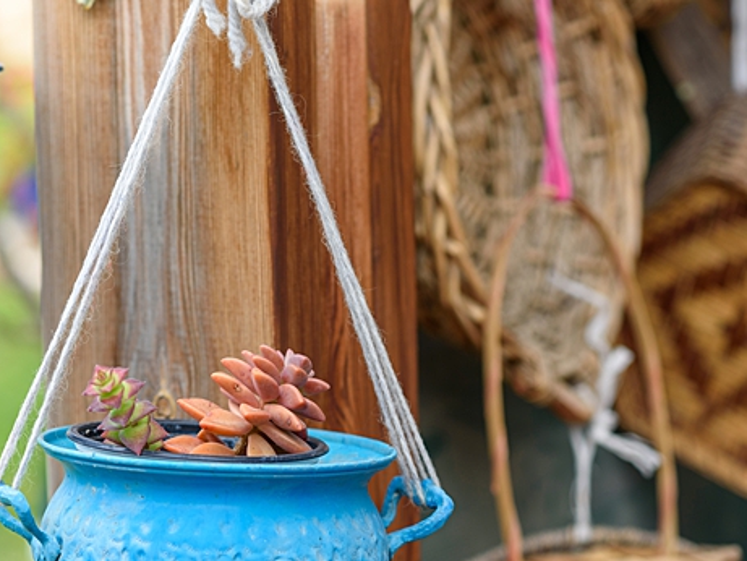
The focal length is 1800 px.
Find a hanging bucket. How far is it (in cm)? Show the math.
Pixel: (216, 555)
Endpoints: (34, 555), (446, 519)
Apparent size = √((446 − 34)² + (555 − 519)²) = 414 px
Physical size ≈ 16.5 cm
Distance = focal length × physical size ÷ apparent size = 1800 × 16.5 ÷ 414 = 71.7 cm
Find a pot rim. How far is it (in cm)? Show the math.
Pixel: (326, 464)
Endpoints: (38, 441), (394, 458)
Apparent size = √((394 − 38)² + (458 − 441)²) = 356 px
Physical size ≈ 14.5 cm
Distance = focal length × physical size ÷ apparent size = 1800 × 14.5 ÷ 356 = 73.3 cm
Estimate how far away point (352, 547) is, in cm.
73.1
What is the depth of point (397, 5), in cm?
89.0
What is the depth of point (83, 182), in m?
0.87
